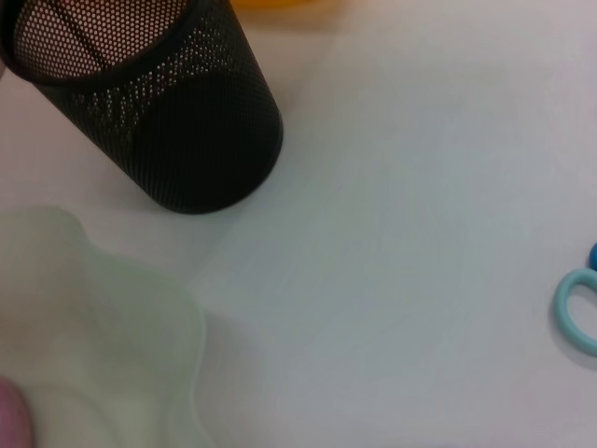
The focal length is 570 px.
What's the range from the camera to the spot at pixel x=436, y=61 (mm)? around 283 millimeters
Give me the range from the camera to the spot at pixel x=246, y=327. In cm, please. around 24.9 centimeters
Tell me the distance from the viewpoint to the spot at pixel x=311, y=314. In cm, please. around 24.4 centimeters
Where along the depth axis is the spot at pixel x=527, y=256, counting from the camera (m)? around 0.232 meters
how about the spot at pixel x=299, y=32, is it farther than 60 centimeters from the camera no
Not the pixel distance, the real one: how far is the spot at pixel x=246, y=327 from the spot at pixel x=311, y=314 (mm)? around 29 millimeters
